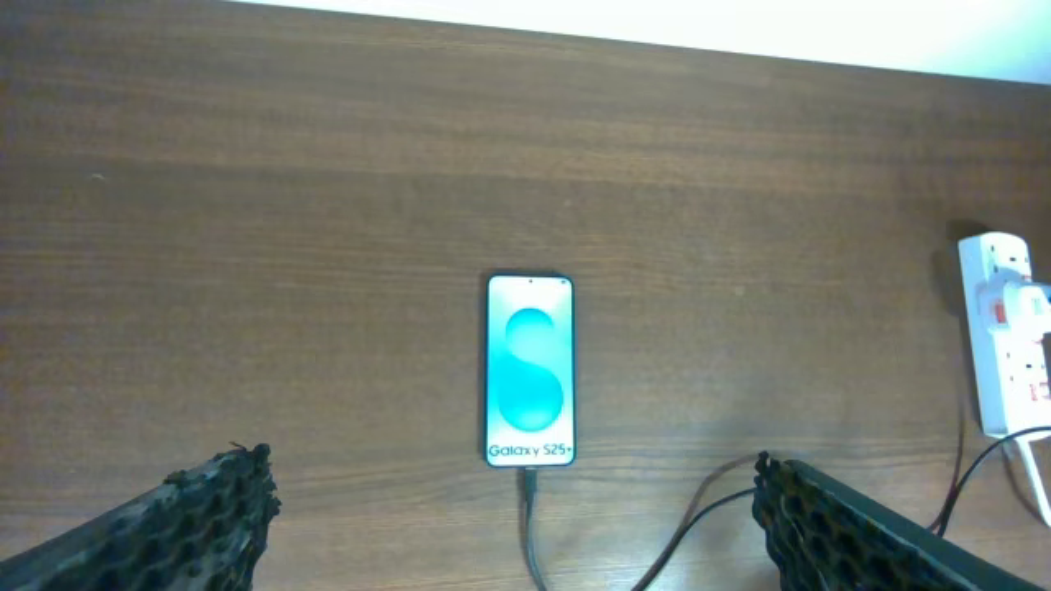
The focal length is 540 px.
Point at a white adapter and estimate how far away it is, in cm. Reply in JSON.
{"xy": [1009, 311], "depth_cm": 49.9}
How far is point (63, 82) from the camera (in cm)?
42.0
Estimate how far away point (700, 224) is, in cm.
51.0
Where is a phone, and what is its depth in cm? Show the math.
Location: (531, 325)
Edges: (530, 274), (530, 465)
Apparent span = 465 - 274 = 191 px
Actual span: about 15.8 cm
Distance from the camera = focal length * actual span / apparent span = 540 * 15.8 / 191 = 44.7 cm
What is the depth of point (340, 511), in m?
0.409
